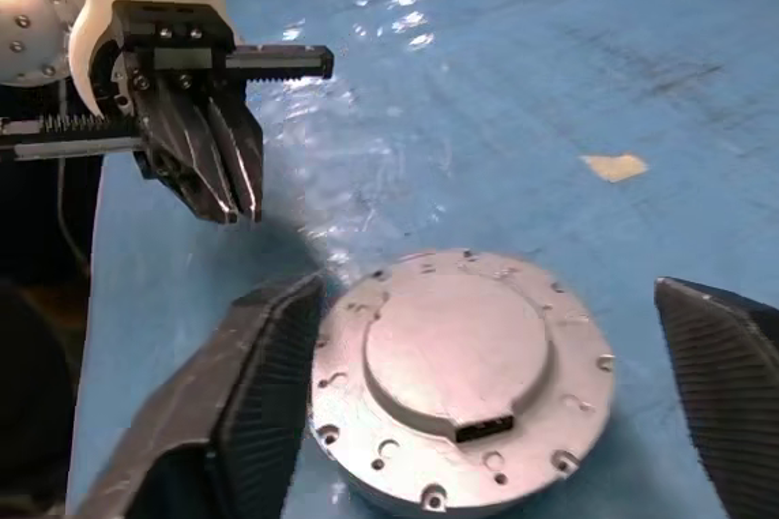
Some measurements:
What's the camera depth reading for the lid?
6.3 inches

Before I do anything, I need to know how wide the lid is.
3.6 inches

